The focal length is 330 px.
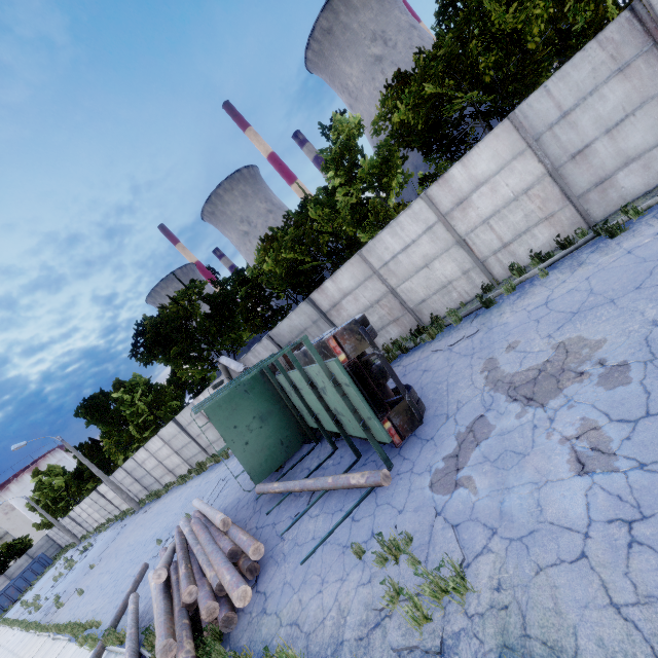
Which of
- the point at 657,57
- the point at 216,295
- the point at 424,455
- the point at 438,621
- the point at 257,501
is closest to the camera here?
the point at 438,621

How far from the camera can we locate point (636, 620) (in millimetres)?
2816

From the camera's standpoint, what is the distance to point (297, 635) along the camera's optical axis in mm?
5312

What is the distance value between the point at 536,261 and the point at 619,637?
346 inches

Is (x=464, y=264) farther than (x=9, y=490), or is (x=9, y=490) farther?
(x=9, y=490)

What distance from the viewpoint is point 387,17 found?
67625 mm

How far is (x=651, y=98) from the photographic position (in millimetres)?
7500

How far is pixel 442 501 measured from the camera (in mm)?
5324

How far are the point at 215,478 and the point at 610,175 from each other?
19.8 m

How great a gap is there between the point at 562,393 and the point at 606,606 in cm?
297

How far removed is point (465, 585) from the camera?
3898 mm

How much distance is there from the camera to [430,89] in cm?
1084

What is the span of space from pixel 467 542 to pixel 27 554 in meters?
71.4

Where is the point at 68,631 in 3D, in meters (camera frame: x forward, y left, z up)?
(14.03, 11.12, -12.91)

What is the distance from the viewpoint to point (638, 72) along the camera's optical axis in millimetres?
7414

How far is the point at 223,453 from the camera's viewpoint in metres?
18.8

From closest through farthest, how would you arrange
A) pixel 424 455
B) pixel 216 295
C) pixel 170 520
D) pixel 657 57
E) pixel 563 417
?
pixel 563 417 → pixel 424 455 → pixel 657 57 → pixel 170 520 → pixel 216 295

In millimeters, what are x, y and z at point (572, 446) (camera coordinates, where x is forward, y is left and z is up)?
(4457, -3294, -1595)

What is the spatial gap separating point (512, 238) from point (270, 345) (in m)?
10.2

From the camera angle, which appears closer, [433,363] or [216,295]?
[433,363]

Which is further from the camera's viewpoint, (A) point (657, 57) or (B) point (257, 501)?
(B) point (257, 501)

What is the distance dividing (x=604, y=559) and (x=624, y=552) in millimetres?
199

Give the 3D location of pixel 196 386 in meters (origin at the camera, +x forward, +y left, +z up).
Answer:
(30.80, 12.37, -5.34)
